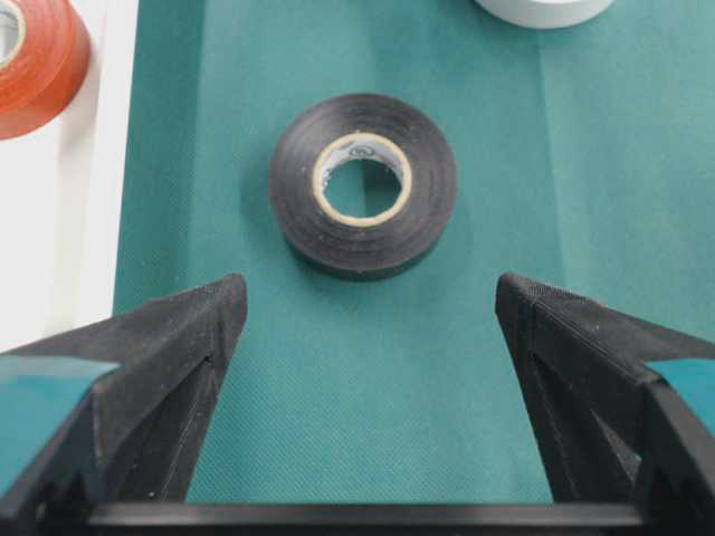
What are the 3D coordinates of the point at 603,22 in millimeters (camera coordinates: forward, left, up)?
(298, -108, 101)

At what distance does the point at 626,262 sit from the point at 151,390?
0.208 m

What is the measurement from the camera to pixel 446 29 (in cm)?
29.8

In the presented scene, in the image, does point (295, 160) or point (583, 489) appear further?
point (295, 160)

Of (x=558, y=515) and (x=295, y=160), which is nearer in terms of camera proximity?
(x=558, y=515)

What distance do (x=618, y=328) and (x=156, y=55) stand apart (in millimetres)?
241

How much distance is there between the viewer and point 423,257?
268mm

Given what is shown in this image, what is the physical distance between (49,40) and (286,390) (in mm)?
164

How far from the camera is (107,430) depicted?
10.3 centimetres

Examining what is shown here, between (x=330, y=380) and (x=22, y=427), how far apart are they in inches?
6.84

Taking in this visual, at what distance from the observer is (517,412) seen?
0.256 metres

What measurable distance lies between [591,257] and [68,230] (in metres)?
0.202

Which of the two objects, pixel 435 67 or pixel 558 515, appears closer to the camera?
pixel 558 515

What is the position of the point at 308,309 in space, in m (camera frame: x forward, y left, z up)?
(0.268, 0.014, -0.017)

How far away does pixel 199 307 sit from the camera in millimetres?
138

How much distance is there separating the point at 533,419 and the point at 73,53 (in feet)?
0.761

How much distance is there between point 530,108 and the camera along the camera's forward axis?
0.945 feet

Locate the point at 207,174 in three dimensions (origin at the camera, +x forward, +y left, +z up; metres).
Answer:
(0.283, 0.055, 0.036)

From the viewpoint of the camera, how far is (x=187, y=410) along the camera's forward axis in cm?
13.7

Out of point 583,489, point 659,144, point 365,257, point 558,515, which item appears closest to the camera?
point 558,515

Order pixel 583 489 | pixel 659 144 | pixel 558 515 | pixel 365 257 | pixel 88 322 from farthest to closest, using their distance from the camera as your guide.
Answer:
pixel 659 144 > pixel 365 257 > pixel 88 322 > pixel 583 489 > pixel 558 515

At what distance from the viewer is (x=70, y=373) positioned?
101mm

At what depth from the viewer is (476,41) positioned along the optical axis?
0.972ft
